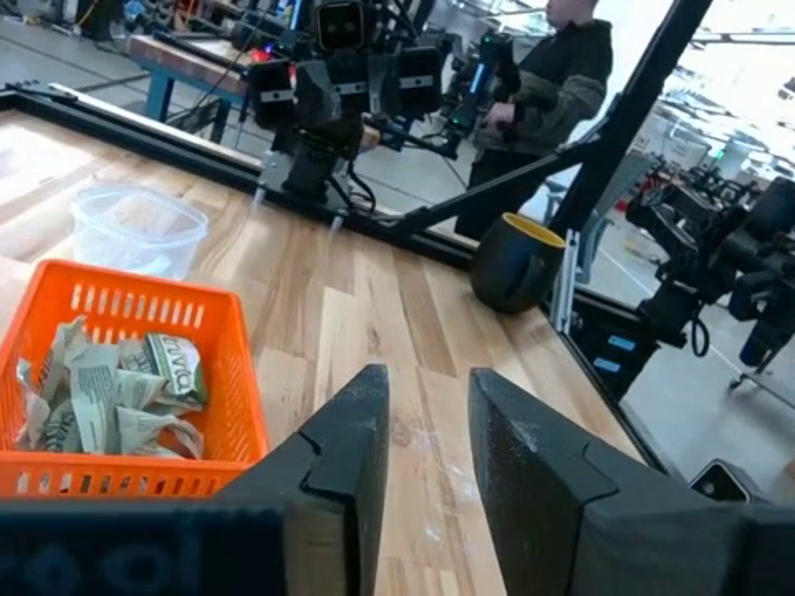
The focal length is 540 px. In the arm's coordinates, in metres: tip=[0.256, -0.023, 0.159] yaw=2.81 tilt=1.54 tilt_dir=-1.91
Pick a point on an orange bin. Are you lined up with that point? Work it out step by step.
Orange bin: pixel (130, 305)
Going straight down, the gripper lands: below the image
Offset right in the image ≈ -0.131 m
Offset up in the image ≈ 0.200 m
Image right, in the arm's axes = (cos(yaw), sin(yaw)) = (cos(2.81), sin(2.81)) = (-0.946, 0.326)
Image up, in the arm's axes = (-sin(yaw), cos(yaw)) = (-0.326, -0.946)
Move = offset right × image right + offset up × image up = -0.131 × (-0.946, 0.326) + 0.200 × (-0.326, -0.946) = (0.059, -0.232) m
Target = tip + move = (0.256, -0.023) + (0.059, -0.232) = (0.315, -0.255) m
Length of the move = √(0.059² + (-0.232)²) = 0.239 m
Lined up (within 0.02 m)? 0.239 ≥ 0.02, so no
